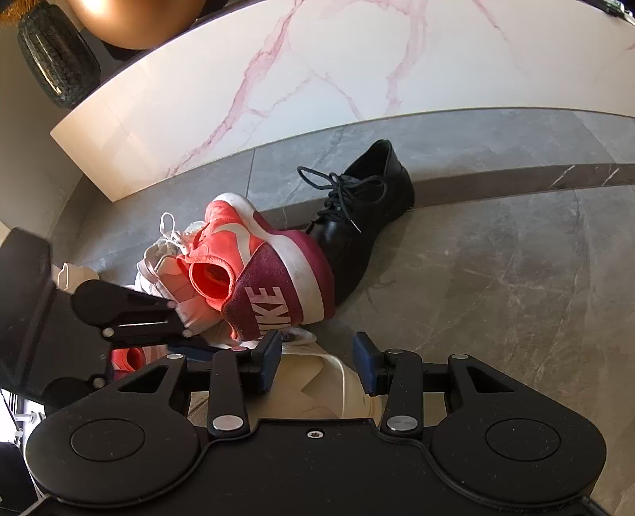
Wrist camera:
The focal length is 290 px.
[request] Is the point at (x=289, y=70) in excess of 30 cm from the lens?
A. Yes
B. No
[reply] A.
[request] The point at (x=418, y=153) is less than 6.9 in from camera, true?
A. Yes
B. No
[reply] B.
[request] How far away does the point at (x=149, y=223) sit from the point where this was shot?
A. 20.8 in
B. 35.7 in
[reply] A.
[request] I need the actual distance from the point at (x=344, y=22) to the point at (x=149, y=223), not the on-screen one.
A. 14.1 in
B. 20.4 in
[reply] B.
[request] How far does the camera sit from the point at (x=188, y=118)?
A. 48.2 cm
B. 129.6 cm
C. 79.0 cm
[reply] A.
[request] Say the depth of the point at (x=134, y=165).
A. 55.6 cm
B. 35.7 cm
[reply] A.
